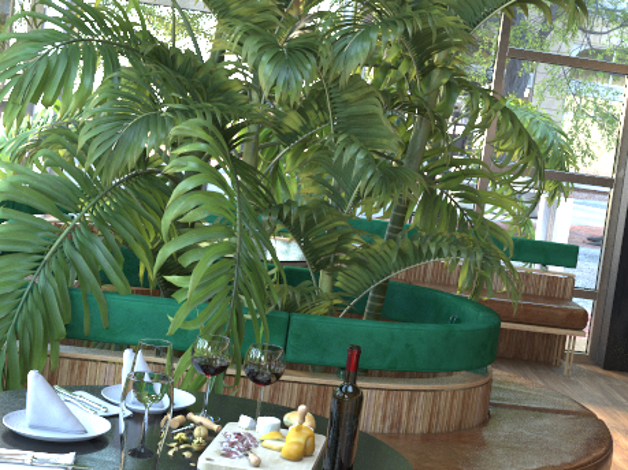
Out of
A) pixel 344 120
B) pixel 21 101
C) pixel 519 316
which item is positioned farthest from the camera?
pixel 519 316

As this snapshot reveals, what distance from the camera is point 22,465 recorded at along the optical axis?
2499 millimetres

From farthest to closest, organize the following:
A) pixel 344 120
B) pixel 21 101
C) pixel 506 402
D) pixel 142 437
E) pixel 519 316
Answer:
pixel 519 316
pixel 506 402
pixel 344 120
pixel 21 101
pixel 142 437

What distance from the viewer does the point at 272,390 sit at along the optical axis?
13.6ft

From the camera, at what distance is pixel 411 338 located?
4.20 m

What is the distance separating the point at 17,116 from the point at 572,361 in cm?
495

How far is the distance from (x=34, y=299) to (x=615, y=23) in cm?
564

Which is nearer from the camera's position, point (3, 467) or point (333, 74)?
point (3, 467)

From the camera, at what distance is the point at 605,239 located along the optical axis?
8.53 meters

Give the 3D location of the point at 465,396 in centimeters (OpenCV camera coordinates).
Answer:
(55, 59, 438)

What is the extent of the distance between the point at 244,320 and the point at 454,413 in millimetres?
934

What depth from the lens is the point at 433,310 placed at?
515 cm

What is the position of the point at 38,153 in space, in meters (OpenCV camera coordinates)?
(-0.93, -0.28, 4.21)

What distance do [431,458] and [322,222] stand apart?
1.05 metres

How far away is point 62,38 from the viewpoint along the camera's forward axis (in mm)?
4240

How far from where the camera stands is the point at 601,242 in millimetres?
8592

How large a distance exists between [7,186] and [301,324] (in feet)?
3.45

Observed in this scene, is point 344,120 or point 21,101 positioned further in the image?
point 344,120

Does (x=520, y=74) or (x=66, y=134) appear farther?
(x=520, y=74)

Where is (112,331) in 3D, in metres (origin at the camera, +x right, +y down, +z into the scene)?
(-0.66, 0.32, 4.09)

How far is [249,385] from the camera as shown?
13.6 ft

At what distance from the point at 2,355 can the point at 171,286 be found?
4.19ft

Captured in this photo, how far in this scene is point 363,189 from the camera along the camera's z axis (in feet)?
13.3
